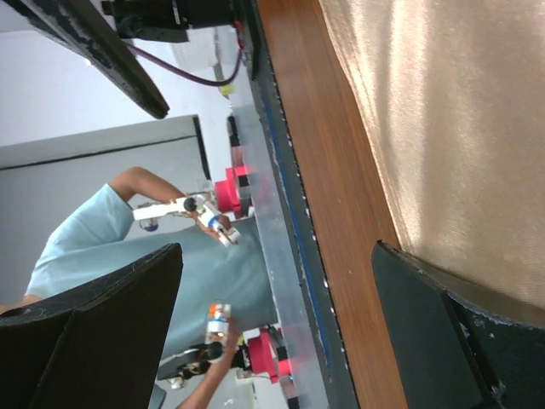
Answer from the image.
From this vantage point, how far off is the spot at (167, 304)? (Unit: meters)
0.131
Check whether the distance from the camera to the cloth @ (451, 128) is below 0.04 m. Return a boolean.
false
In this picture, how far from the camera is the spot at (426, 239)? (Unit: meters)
0.123
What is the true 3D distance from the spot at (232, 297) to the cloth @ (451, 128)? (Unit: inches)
38.8
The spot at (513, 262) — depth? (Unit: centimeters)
8.5
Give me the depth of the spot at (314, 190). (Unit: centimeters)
27.5
